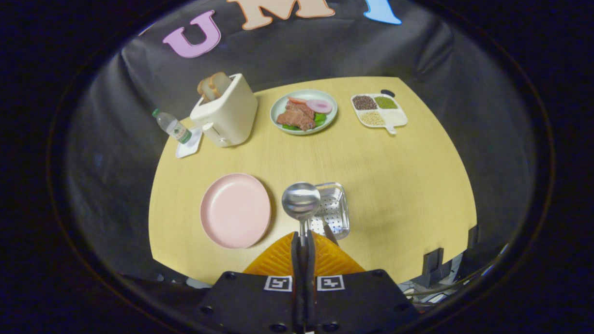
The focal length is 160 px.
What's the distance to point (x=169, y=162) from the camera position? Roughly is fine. 52 cm from the camera.
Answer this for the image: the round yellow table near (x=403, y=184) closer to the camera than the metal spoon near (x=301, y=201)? Nope.
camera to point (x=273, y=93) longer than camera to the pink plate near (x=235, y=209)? Yep.
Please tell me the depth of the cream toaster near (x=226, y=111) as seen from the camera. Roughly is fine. I'd estimate 34 cm.
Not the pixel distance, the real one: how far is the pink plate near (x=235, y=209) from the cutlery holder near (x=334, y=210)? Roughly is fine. Somewhere around 24 cm.
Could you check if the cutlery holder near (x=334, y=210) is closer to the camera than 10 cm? Nope.
